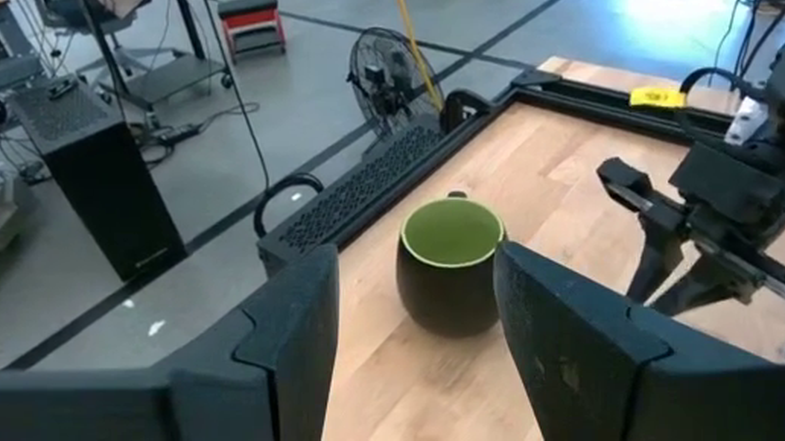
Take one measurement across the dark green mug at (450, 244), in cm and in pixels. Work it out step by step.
Real size ≈ 12.5 cm
Opposite edges: (442, 334), (455, 192)
Size in pixels = √((455 − 442)² + (334 − 192)²) = 143 px
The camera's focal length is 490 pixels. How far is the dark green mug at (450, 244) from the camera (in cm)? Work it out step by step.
Depth = focal length × real size / size in pixels = 490 × 12.5 / 143 = 42.8 cm
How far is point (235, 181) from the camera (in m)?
2.23
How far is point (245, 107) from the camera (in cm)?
280.5
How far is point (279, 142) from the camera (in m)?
2.46
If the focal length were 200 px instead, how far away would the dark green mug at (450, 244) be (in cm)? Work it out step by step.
Depth = focal length × real size / size in pixels = 200 × 12.5 / 143 = 17.5 cm
